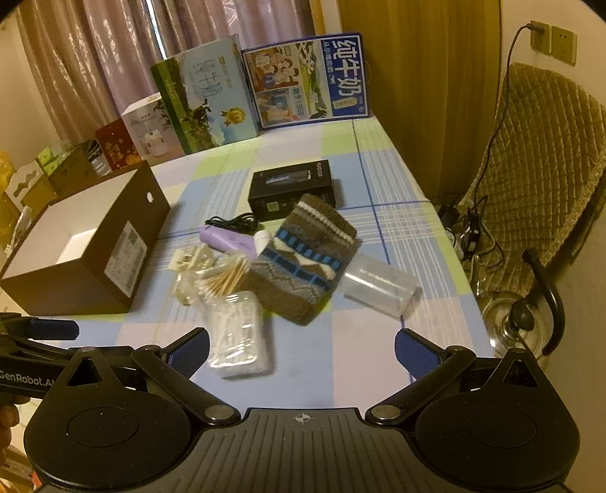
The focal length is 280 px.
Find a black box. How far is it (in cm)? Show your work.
Pixel: (276, 190)
Edges: (248, 198), (331, 183)
Size in the image = sqrt((331 - 248)**2 + (198 - 183)**2) = 84 px
Real size ~ 12.3 cm
Depth = focal length * real size / size in the image = 280 * 12.3 / 84 = 41.0 cm
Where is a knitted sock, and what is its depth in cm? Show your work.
Pixel: (297, 267)
Edges: (270, 309), (334, 209)
Size in the image = sqrt((334 - 270)**2 + (309 - 209)**2) = 119 px
Real size ~ 13.9 cm
Depth = focal length * real size / size in the image = 280 * 13.9 / 119 = 32.7 cm
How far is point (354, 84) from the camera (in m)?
0.572
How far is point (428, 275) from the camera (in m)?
0.314
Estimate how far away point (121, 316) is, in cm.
35.3
